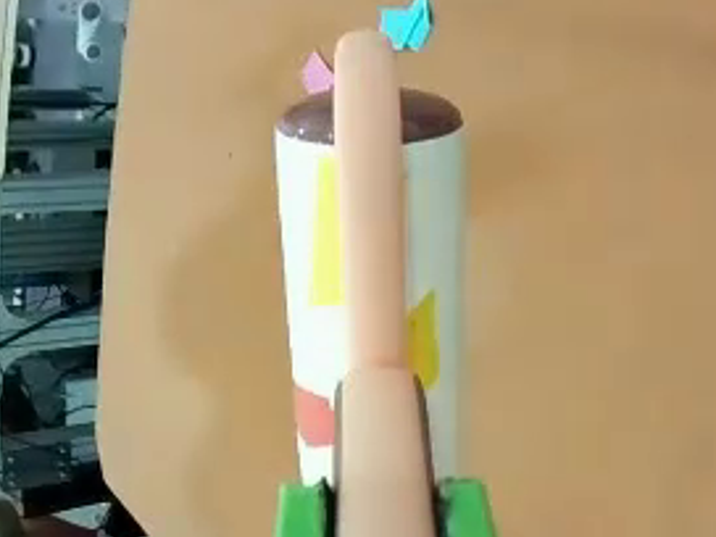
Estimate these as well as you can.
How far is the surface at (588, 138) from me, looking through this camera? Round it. ~15 in
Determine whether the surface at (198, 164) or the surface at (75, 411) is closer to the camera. The surface at (198, 164)
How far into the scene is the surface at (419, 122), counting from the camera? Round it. ~7 in
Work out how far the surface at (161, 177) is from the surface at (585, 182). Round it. ~15 in
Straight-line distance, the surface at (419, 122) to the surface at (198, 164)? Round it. ~19 in
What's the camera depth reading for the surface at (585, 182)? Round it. ~15 in
